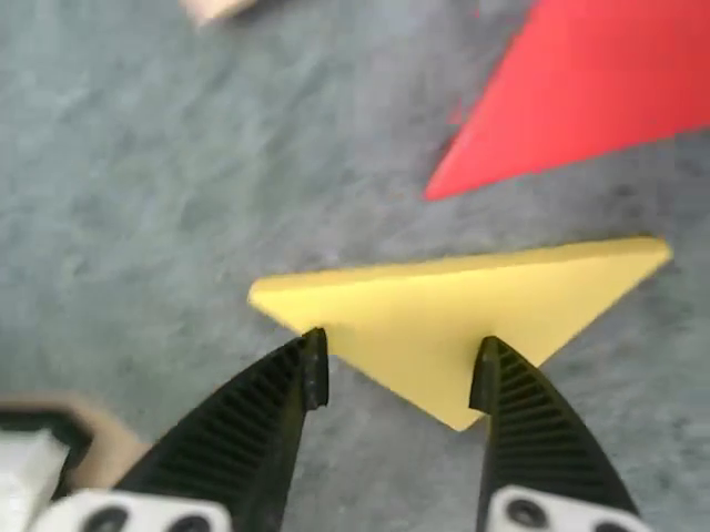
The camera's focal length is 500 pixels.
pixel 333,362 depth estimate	138 mm
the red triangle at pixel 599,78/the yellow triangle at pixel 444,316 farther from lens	The yellow triangle
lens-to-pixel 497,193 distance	115 mm
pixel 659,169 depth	111 mm
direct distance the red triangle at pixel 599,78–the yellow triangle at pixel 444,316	62 mm
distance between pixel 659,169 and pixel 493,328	52 mm
